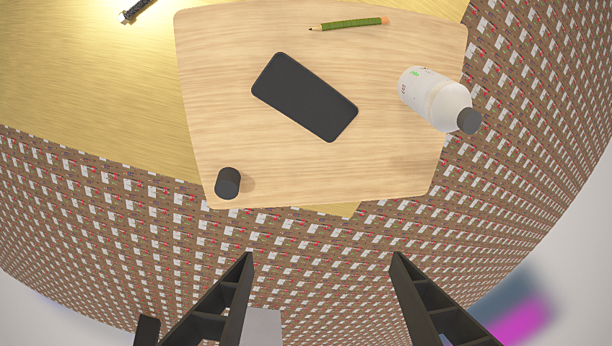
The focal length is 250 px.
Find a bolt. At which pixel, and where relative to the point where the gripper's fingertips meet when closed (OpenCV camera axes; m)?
(131, 11), offset (-0.241, -0.260, 0.111)

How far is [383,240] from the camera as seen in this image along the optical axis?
1.841m

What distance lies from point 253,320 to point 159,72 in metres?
2.473

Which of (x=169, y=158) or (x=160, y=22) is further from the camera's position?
(x=169, y=158)

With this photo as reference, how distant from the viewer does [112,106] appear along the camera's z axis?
1.015ft

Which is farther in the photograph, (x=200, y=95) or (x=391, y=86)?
(x=391, y=86)

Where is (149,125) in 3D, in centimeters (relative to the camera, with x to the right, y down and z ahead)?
(-24.8, -7.6, 34.0)

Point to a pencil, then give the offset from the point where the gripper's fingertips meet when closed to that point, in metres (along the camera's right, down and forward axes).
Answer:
[351,24], offset (0.050, -0.240, 0.168)

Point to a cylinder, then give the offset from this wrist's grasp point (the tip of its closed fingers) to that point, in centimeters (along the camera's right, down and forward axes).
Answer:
(227, 183), offset (-12.9, -2.9, 25.5)

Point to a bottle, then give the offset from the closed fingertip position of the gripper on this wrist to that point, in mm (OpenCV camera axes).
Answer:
(439, 100), offset (149, -131, 143)

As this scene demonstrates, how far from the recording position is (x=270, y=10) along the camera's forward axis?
273 mm

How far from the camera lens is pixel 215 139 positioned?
37.0 centimetres

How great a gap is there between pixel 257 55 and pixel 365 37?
0.495 ft

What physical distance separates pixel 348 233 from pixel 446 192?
2.588 ft

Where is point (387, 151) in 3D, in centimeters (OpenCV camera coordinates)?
(14.1, -3.7, 41.8)

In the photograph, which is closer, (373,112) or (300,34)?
(300,34)

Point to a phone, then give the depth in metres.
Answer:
[304, 97], 0.341 metres

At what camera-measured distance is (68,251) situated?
63.64 inches

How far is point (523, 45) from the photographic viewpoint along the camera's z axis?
1017 millimetres

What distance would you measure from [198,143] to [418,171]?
401 millimetres

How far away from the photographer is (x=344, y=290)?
2.239 metres

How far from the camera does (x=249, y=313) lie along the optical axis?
220.0cm
